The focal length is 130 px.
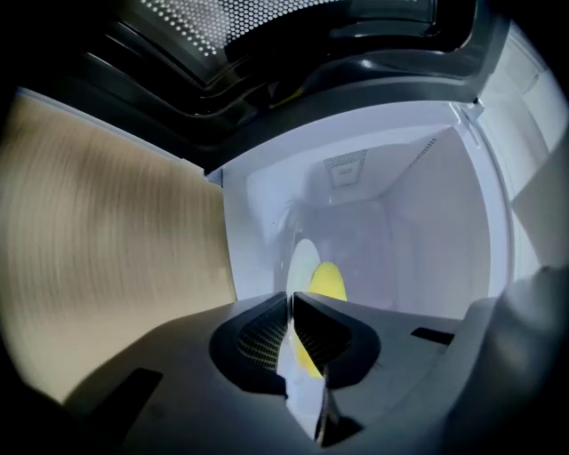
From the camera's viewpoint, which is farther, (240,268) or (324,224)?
(324,224)

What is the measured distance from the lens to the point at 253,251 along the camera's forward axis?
4.58 inches

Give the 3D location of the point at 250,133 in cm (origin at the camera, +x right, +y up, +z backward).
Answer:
(-2.3, 5.9, -7.4)

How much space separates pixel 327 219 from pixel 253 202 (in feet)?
0.715

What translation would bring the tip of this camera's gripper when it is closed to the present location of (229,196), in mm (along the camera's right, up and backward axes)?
(-59, 80, -4)

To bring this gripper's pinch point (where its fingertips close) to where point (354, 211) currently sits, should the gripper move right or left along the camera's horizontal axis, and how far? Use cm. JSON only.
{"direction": "right", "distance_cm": 14.1}

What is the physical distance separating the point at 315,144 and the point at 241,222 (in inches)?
3.31

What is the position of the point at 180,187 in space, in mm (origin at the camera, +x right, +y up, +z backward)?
(-88, 33, -92)

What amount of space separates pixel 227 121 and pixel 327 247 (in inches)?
11.67

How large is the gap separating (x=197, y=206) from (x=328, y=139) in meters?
0.116

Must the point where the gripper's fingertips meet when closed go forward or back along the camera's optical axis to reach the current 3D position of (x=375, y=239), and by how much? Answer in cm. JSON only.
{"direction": "forward", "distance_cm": 14.6}

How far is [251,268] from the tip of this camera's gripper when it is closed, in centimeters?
4.2

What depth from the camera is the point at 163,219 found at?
0.079 m

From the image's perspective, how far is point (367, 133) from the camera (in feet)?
0.222

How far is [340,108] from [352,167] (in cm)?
12.5

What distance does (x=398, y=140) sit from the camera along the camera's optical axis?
6.7 centimetres

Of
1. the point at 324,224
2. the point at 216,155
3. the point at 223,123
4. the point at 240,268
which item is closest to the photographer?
the point at 223,123

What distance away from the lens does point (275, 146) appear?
0.274 feet

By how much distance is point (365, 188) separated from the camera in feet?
0.752

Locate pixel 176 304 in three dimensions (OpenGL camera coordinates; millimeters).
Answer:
(-83, -59, -76)

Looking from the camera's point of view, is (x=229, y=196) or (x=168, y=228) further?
(x=229, y=196)

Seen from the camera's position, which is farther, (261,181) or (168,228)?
(261,181)

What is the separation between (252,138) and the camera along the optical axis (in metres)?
0.078

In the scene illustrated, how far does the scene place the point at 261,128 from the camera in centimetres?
7.1

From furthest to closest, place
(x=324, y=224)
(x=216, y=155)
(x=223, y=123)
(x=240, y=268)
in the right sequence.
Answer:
1. (x=324, y=224)
2. (x=240, y=268)
3. (x=216, y=155)
4. (x=223, y=123)

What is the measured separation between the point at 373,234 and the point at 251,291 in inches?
10.51

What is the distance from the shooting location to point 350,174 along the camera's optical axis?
18.8 centimetres
